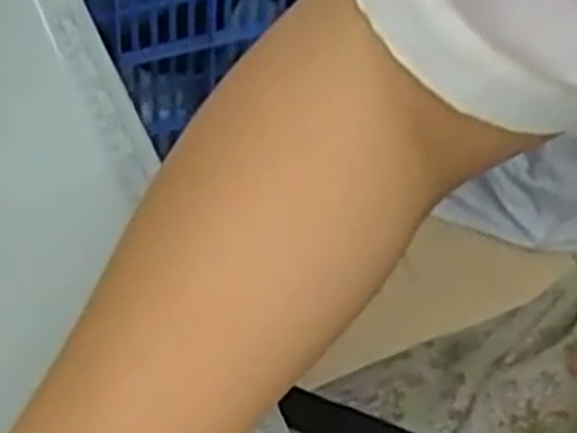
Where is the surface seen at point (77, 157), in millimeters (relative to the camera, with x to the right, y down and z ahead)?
(-90, -25, 409)

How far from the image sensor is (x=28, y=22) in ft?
1.495

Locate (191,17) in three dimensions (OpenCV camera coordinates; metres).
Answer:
(-0.080, -0.158, 0.791)

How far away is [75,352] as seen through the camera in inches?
11.29

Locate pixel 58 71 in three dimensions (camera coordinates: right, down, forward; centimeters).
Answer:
(-10.6, -6.6, 44.3)

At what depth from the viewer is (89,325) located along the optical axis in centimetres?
29.2

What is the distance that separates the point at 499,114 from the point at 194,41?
1.750ft

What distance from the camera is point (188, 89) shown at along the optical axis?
85.3 cm

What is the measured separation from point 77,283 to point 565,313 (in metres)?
0.271

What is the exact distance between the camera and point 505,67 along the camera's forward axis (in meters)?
0.289

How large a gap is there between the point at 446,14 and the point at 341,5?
0.047 metres

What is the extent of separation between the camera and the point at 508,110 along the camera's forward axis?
30.0 cm

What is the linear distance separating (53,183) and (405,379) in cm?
22.7

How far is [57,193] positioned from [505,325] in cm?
26.2

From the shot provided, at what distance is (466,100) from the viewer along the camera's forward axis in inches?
11.80

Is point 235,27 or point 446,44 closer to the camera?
point 446,44

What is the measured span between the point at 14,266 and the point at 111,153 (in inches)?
2.90

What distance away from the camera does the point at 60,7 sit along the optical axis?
1.549 feet

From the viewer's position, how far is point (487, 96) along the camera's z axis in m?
0.297

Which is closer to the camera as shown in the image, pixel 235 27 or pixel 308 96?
pixel 308 96
